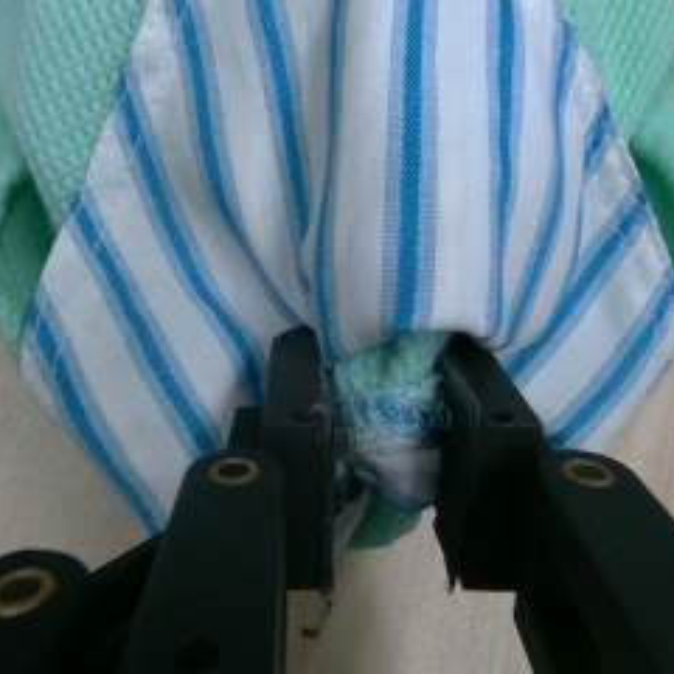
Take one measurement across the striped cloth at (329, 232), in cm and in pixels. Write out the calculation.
True size ≈ 9.7 cm
Endpoints: (40, 285), (636, 177)
Size in the image = sqrt((636 - 40)^2 + (285 - 177)^2) = 606 px
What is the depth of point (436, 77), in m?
0.079
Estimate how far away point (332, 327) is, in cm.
8.7
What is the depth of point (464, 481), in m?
0.078
